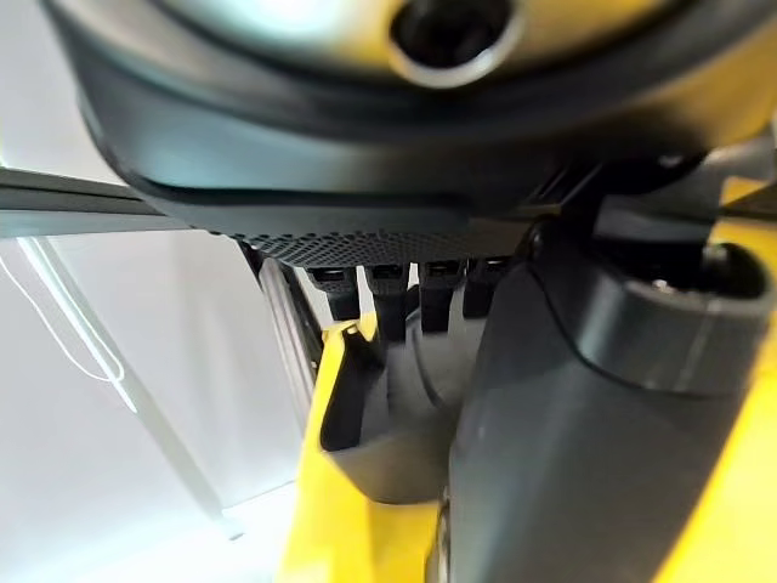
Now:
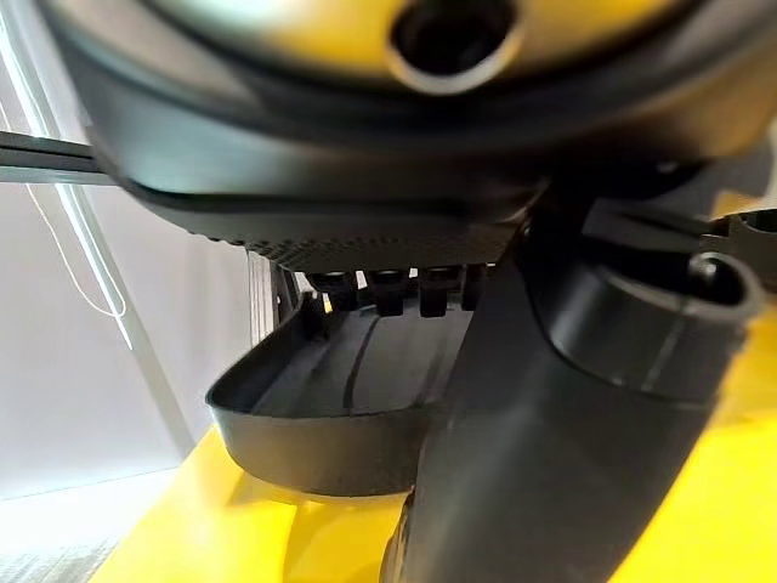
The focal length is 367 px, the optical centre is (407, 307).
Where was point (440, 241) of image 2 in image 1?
on the gripper
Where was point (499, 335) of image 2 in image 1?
on the gripper
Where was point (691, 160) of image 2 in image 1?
on the gripper
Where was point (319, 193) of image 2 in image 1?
on the gripper
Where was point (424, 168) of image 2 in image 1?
on the gripper
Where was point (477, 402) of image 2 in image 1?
on the gripper
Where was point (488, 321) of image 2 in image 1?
on the gripper
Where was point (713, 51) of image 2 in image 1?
on the gripper
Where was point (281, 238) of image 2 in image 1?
on the gripper
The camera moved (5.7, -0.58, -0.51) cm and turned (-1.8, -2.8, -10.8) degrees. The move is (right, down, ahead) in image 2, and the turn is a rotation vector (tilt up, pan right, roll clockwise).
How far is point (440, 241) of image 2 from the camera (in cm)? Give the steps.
Match in image 1: it moves with the camera, so can't triangulate
Estimated depth ≈ 7.8 cm
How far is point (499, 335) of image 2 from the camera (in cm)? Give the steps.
Match in image 1: it moves with the camera, so can't triangulate
Estimated depth ≈ 6.7 cm
